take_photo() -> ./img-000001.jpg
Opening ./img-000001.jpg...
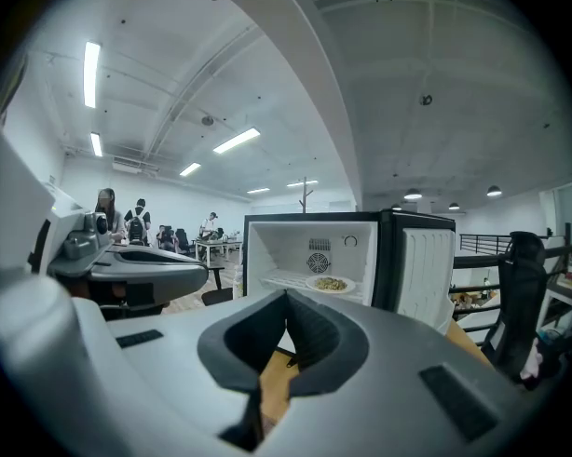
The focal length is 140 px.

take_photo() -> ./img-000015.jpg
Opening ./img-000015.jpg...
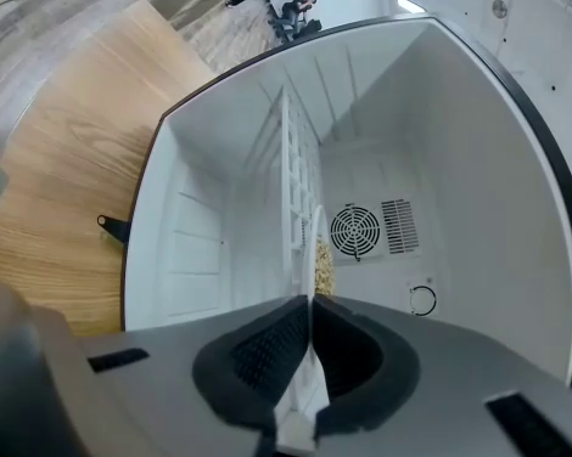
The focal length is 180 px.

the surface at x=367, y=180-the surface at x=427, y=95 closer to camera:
the surface at x=427, y=95
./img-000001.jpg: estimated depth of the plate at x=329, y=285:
0.39 meters
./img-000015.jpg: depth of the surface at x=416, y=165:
0.25 meters
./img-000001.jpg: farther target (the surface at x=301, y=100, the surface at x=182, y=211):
the surface at x=182, y=211
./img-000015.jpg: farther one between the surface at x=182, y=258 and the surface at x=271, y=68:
the surface at x=182, y=258
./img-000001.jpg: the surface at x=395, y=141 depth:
2.28 meters
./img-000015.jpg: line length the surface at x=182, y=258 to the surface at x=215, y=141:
0.20 meters
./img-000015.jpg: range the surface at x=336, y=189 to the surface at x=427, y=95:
0.21 meters
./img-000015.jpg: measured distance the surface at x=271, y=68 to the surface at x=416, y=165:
0.27 meters
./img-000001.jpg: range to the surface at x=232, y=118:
2.44 meters
